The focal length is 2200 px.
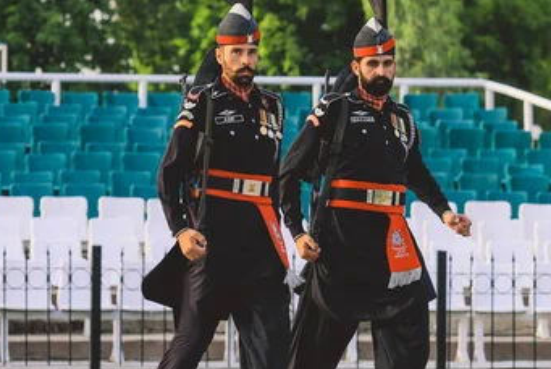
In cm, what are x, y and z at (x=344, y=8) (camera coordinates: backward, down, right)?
(-5900, -470, 186)

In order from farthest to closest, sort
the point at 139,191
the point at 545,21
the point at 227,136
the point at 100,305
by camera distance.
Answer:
1. the point at 545,21
2. the point at 139,191
3. the point at 100,305
4. the point at 227,136

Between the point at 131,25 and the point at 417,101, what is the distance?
2481cm

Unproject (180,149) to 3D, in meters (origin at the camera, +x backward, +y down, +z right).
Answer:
(-10.47, -0.16, -0.45)

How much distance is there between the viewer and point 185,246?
10298mm

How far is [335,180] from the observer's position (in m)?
10.7

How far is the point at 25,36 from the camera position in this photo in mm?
45127

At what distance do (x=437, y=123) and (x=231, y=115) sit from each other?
15197mm

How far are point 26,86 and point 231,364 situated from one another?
2666cm

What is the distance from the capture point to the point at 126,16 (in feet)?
168

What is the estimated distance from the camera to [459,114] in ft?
86.1

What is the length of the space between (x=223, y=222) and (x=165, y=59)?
4449 centimetres

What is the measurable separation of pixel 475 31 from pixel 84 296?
42260mm

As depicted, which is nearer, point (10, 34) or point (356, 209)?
point (356, 209)

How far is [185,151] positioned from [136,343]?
23.9ft

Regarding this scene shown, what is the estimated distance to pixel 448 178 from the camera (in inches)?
926

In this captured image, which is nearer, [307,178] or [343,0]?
[307,178]

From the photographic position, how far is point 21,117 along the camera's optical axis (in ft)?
81.2

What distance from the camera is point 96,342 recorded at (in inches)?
607

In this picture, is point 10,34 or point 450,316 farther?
point 10,34

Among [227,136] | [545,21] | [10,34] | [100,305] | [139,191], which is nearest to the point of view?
[227,136]

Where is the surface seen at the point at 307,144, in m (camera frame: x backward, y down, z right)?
(-10.74, -0.19, 0.16)

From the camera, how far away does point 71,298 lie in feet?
58.2
